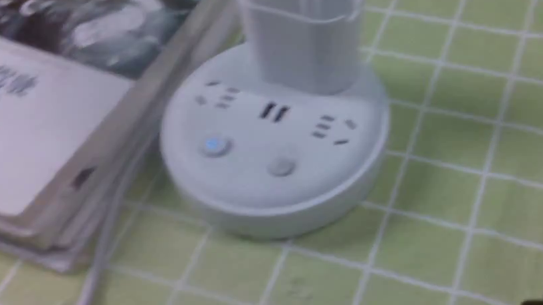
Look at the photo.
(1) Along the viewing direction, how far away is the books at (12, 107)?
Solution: It's roughly 37.3 cm from the lens.
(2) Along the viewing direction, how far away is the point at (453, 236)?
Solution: It's roughly 33.0 cm from the lens.
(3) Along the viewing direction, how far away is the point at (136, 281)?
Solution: It's roughly 33.9 cm from the lens.
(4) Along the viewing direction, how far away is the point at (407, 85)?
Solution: It's roughly 40.1 cm from the lens.
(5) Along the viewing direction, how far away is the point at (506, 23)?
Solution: It's roughly 42.3 cm from the lens.
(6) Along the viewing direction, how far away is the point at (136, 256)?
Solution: It's roughly 34.9 cm from the lens.
